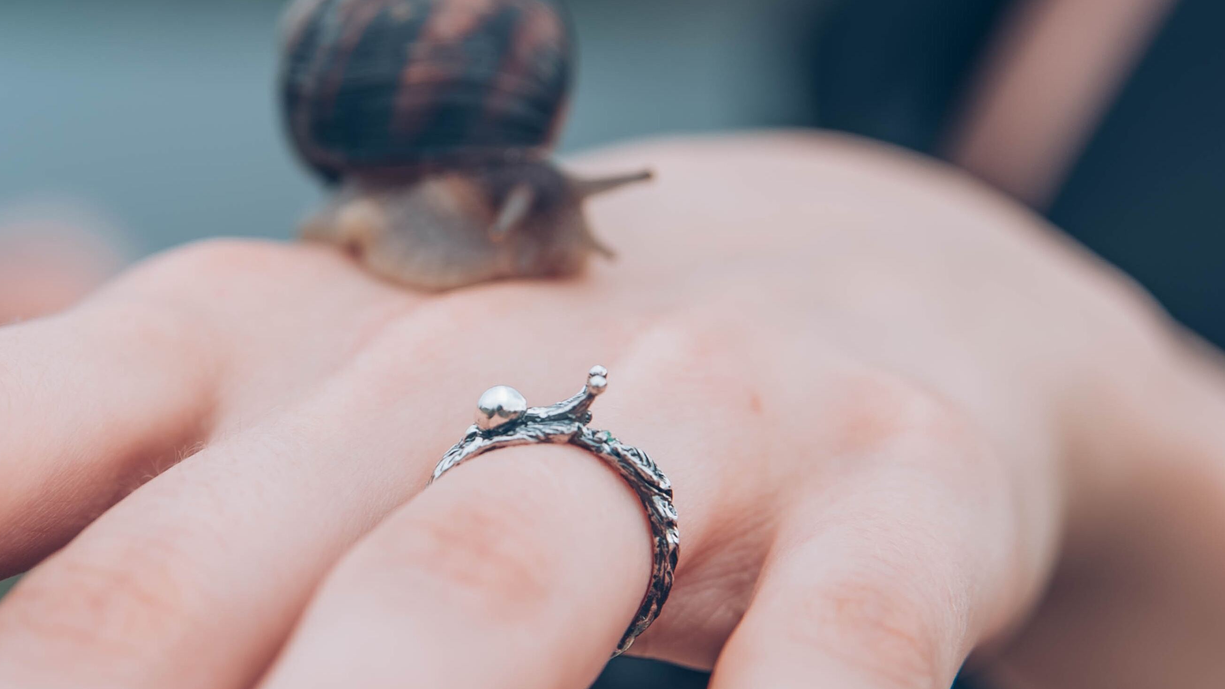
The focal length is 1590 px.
d_depth(the spot at pixel (466, 34), the silver ring located at (602, 444)): 0.06 meters
farther from lens, the spot at pixel (1213, 669) or the spot at pixel (351, 505): the spot at pixel (1213, 669)
the spot at pixel (785, 466) camera range: 0.13 meters
